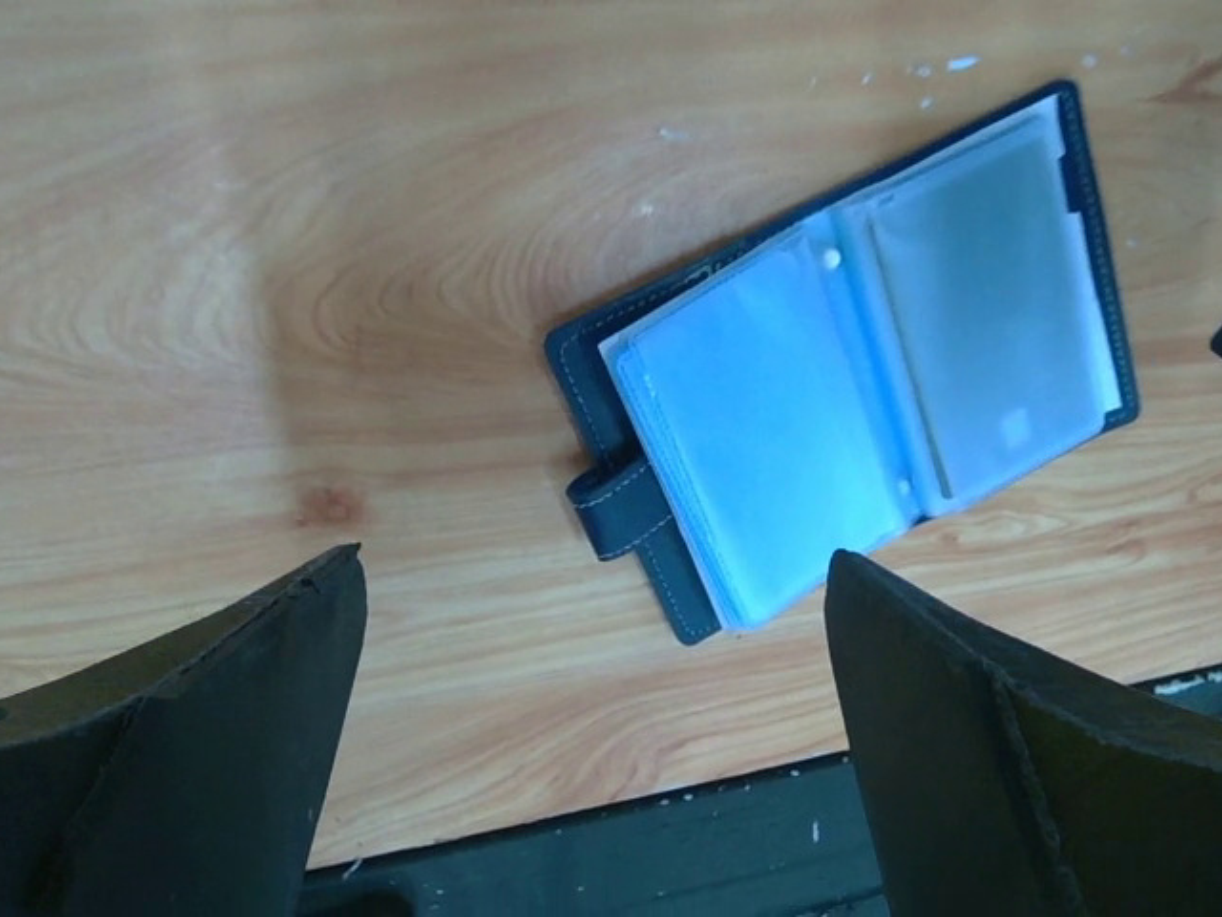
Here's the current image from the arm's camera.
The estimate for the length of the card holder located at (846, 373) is 17 cm.
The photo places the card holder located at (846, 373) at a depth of 22 cm.
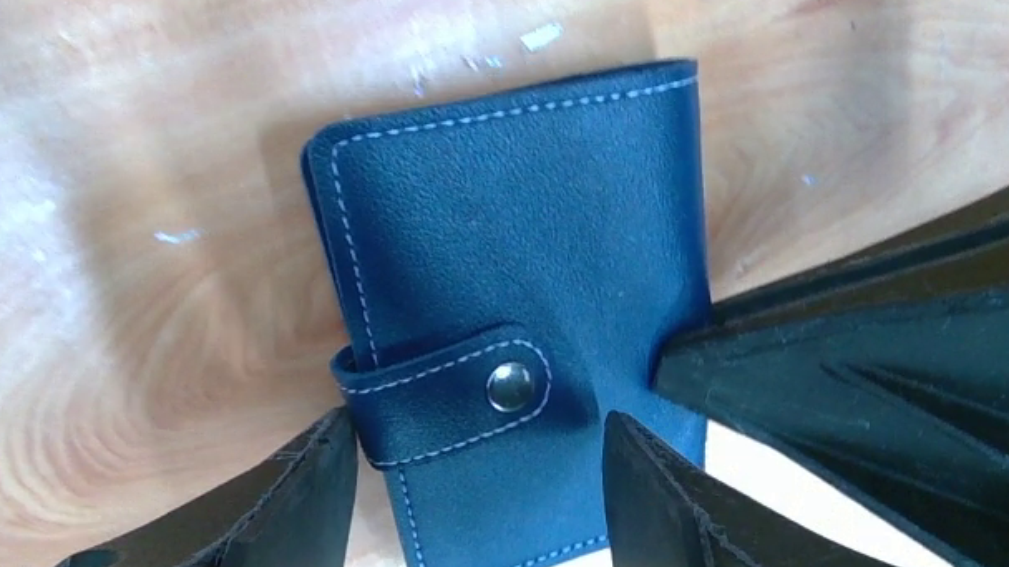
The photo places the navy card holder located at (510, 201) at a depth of 13 cm.
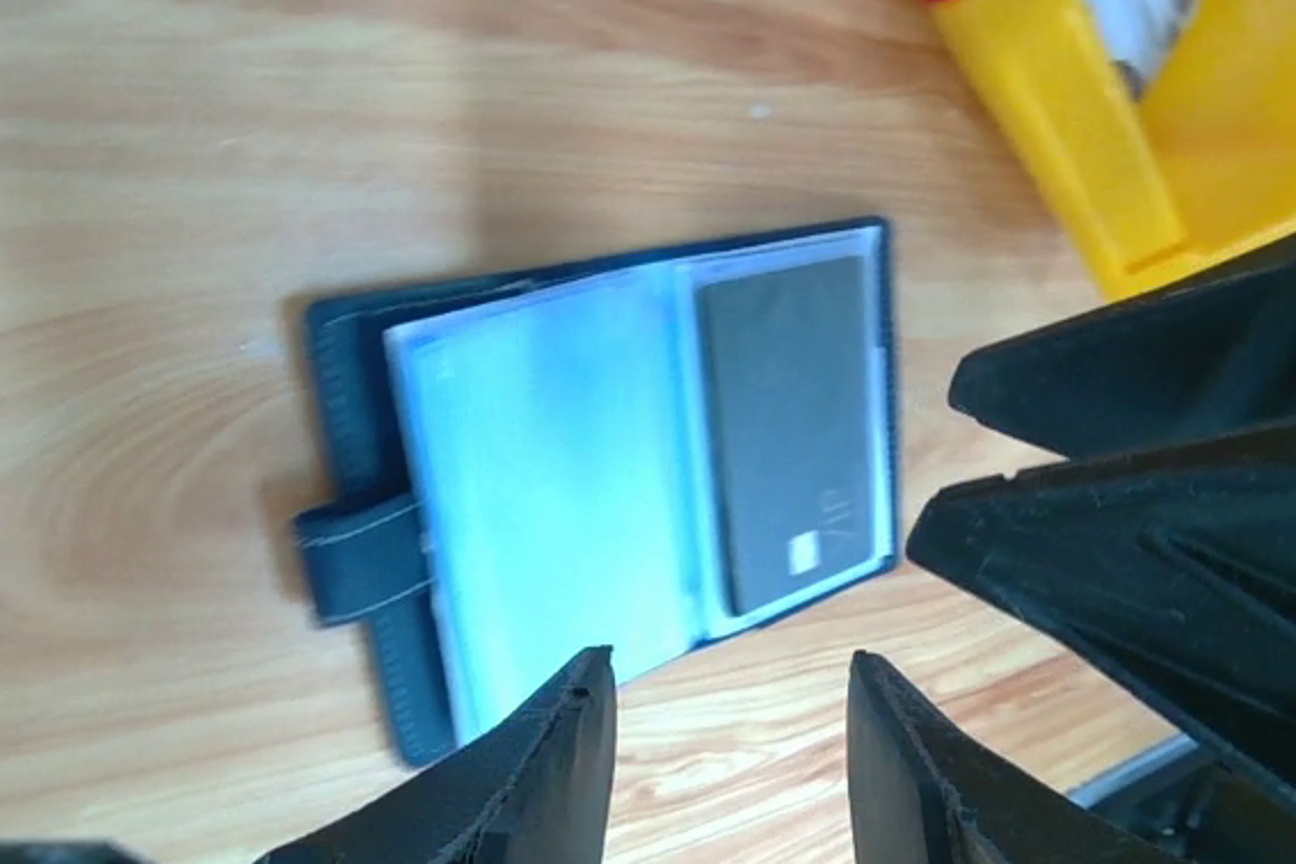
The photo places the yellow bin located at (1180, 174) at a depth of 29 cm.
